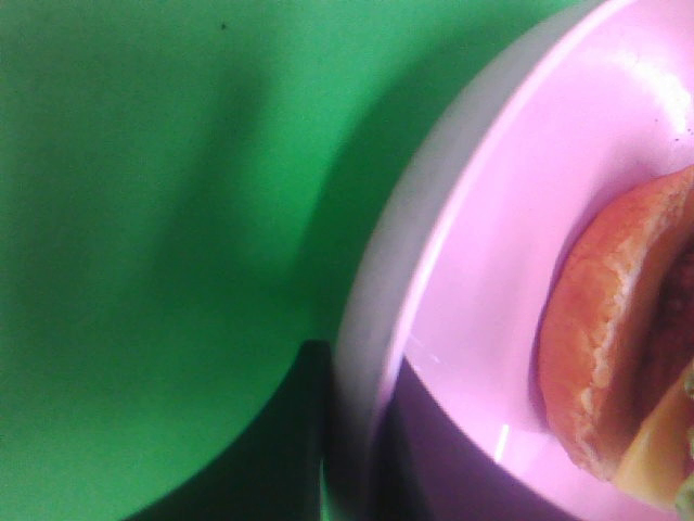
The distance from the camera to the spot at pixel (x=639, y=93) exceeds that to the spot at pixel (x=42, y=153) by 54 mm.
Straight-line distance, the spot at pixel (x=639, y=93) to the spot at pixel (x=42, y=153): 154 mm.
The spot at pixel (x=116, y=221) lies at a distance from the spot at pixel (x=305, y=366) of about 51 mm.
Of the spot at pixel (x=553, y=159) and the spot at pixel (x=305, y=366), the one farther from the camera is the spot at pixel (x=553, y=159).
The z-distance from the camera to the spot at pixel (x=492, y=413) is 159 mm.
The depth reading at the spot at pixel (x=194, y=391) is 132 mm.
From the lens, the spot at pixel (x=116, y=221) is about 114 mm away.
